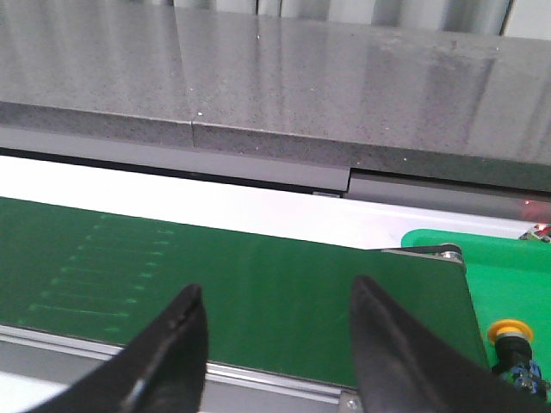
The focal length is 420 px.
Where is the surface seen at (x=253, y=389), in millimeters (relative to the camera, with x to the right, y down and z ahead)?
(-21, 160, 353)

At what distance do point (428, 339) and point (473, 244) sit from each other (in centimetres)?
45.1

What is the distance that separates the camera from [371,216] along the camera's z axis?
0.564m

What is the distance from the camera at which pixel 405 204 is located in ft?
1.951

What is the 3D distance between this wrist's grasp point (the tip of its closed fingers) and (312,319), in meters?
0.241

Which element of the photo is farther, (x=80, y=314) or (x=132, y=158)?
(x=132, y=158)

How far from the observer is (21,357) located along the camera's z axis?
391 millimetres

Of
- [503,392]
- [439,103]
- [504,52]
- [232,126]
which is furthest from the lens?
[504,52]

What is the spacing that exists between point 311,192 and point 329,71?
0.246 m

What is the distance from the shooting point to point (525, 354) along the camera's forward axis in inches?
14.32

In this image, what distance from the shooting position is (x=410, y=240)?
1.609 feet

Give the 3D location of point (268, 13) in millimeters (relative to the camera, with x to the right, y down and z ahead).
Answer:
(-25, -431, 992)

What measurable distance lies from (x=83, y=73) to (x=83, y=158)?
14.5 cm

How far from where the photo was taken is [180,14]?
3.200ft

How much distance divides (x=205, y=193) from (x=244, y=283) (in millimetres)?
247

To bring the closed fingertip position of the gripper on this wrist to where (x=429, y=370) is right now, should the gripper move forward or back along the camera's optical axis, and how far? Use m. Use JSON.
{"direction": "back", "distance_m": 0.046}

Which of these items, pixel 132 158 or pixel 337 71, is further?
pixel 337 71

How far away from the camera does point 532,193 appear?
0.557 meters

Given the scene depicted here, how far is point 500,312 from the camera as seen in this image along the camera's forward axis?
0.446m

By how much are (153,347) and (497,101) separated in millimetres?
711

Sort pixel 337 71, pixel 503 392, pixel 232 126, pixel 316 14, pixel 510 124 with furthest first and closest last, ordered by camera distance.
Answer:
pixel 316 14, pixel 337 71, pixel 510 124, pixel 232 126, pixel 503 392

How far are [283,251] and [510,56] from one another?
28.18 inches

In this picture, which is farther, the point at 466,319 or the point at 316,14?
the point at 316,14

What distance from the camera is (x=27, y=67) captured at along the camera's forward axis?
69.1 cm

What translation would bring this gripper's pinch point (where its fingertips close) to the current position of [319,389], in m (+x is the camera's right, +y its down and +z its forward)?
(0.029, 0.106, 0.187)

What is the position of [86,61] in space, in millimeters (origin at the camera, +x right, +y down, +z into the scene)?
(-325, -230, 719)

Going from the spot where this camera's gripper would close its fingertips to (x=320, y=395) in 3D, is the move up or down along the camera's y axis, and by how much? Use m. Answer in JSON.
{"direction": "down", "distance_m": 0.112}
